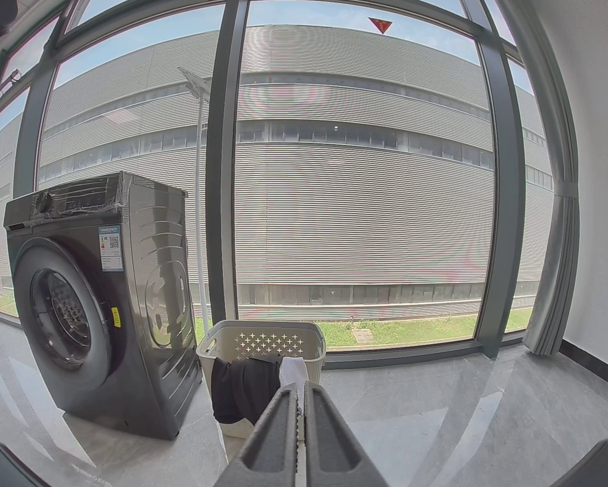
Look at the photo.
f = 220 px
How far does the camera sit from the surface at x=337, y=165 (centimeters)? 97.4 cm
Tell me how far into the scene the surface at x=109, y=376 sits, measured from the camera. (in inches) 17.6 in
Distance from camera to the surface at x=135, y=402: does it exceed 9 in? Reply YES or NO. YES
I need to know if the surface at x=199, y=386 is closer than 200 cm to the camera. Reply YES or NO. YES
